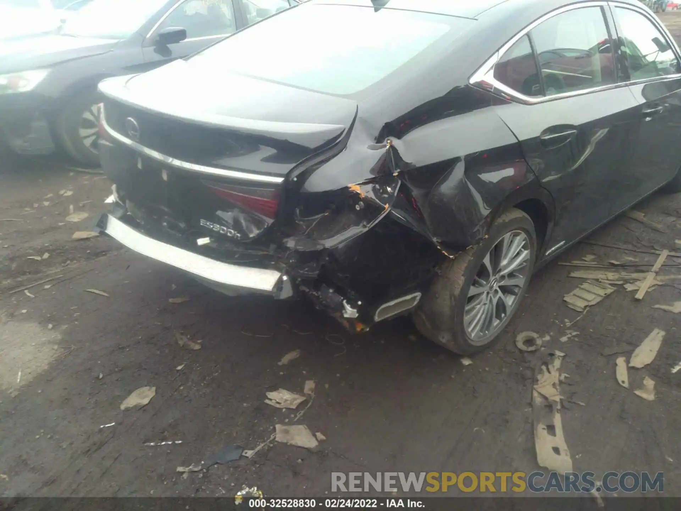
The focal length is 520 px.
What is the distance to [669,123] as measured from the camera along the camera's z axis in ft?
12.6

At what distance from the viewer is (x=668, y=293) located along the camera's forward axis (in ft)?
11.8

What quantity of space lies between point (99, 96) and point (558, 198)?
15.5ft

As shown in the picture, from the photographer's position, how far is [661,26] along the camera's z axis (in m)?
3.91

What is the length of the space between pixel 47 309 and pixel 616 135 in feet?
12.4

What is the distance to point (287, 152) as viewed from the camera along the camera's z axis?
2.14m

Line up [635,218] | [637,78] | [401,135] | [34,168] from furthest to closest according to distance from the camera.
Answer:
1. [34,168]
2. [635,218]
3. [637,78]
4. [401,135]

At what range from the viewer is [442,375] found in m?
2.87

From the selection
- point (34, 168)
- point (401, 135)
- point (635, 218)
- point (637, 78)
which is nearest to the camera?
point (401, 135)

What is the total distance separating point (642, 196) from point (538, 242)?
155 centimetres

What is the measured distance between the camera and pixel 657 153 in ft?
12.8

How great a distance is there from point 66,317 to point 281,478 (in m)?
1.87

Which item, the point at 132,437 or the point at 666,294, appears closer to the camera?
the point at 132,437

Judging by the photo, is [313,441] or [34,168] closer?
[313,441]

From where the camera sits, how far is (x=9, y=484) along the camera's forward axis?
224cm

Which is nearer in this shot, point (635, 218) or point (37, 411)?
point (37, 411)

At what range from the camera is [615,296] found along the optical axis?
3.56 meters

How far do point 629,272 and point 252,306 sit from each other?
2726mm

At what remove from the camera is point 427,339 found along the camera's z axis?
10.00ft

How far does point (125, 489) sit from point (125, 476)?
0.07 meters

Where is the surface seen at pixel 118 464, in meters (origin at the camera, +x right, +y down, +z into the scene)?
(-0.99, 0.93, 2.33)

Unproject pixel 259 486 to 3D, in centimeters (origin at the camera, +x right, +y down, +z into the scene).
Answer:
(-34, 98, 223)

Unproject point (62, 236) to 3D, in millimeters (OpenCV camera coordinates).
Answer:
(-2256, -151, 4250)
